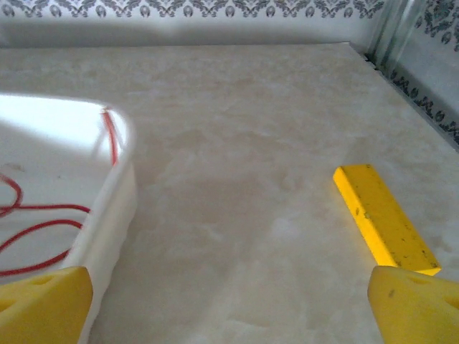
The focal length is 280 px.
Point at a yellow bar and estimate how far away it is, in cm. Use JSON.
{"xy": [394, 241], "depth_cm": 17.8}
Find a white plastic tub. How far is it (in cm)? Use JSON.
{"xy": [56, 153], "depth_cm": 21.5}
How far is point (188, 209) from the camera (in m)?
0.207
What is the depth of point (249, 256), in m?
0.182
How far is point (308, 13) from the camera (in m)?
0.415
